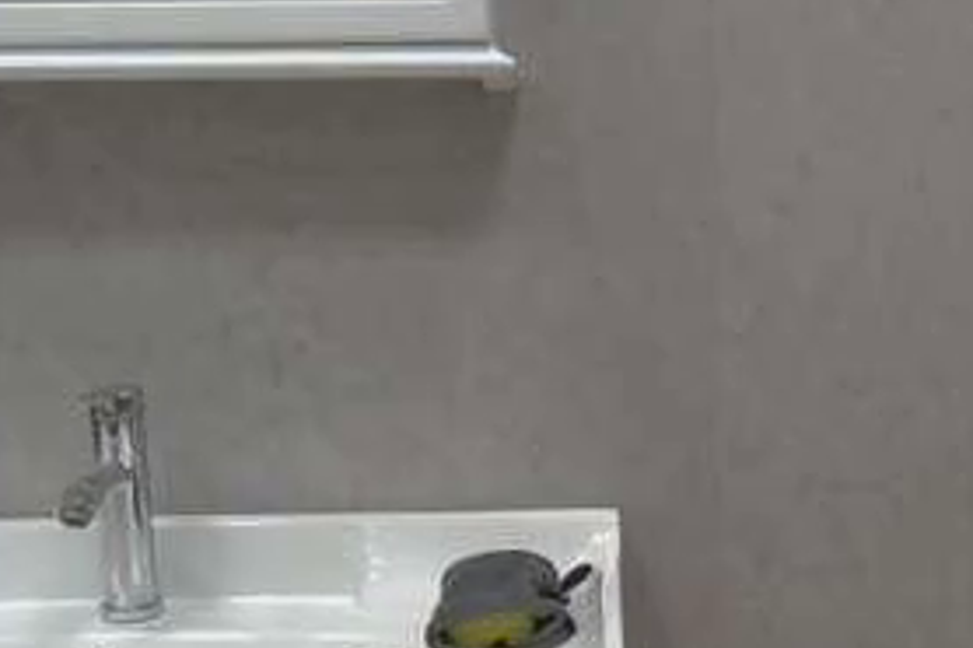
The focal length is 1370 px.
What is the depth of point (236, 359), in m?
1.136
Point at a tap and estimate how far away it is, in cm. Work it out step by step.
Pixel: (106, 492)
Endpoints: (95, 391), (116, 621)
Size in pixels = √((116 − 95)² + (621 − 391)²) = 231 px
Physical size ≈ 18.5 cm
Depth = focal length × physical size ÷ size in pixels = 1370 × 18.5 ÷ 231 = 109.7 cm
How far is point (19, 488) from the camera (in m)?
1.144
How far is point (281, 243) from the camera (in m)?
1.124
